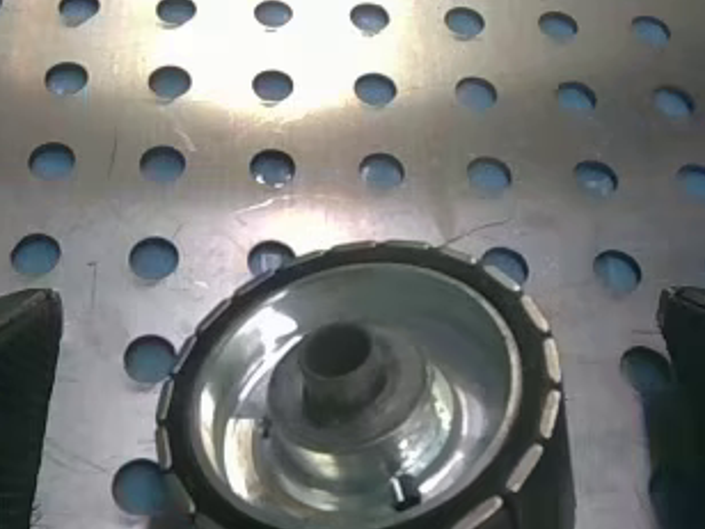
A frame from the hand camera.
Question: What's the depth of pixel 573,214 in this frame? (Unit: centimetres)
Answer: The depth is 12.4 centimetres.

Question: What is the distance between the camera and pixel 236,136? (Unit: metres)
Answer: Depth: 0.126 metres.

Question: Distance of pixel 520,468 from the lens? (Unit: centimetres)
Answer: 7.8 centimetres.

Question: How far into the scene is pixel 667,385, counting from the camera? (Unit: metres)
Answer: Its depth is about 0.112 metres.

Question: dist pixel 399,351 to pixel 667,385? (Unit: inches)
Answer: Just about 1.8 inches.

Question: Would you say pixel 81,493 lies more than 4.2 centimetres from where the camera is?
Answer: Yep

